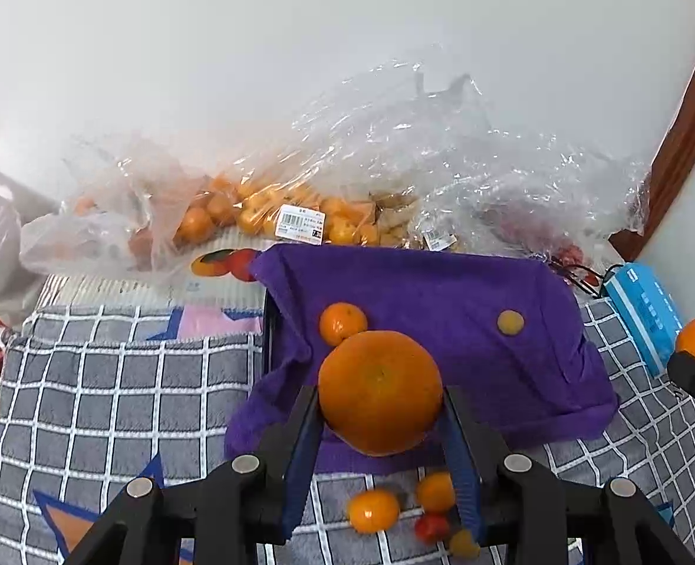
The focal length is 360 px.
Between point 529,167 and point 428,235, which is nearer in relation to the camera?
point 529,167

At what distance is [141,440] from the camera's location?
9.20 inches

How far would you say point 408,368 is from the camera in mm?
104

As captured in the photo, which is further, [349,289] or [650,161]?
[650,161]

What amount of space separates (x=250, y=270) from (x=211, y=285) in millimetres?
50

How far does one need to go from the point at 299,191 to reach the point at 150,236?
177 mm

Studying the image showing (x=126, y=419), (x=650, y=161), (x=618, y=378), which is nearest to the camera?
(x=126, y=419)

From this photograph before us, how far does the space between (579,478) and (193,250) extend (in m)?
0.461

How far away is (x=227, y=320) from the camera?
1.069 feet

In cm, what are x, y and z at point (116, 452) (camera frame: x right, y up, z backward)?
(-18.6, -12.9, -22.1)

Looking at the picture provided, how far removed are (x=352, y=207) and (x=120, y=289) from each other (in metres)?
0.274

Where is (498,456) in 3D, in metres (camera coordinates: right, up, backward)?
(0.035, -0.040, -0.072)

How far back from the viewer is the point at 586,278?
45.2 cm

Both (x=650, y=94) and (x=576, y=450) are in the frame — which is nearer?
(x=576, y=450)

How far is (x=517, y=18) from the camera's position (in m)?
0.328

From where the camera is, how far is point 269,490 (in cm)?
6.9

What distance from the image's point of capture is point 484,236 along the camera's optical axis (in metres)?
0.404

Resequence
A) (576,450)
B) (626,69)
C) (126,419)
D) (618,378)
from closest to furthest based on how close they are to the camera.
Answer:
(126,419) < (576,450) < (618,378) < (626,69)

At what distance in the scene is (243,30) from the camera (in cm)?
32.3

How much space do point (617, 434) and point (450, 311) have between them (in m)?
0.235

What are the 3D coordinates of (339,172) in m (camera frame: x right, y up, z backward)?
(-0.010, 0.123, -0.394)

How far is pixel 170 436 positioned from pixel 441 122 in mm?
419

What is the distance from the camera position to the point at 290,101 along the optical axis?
39.5cm
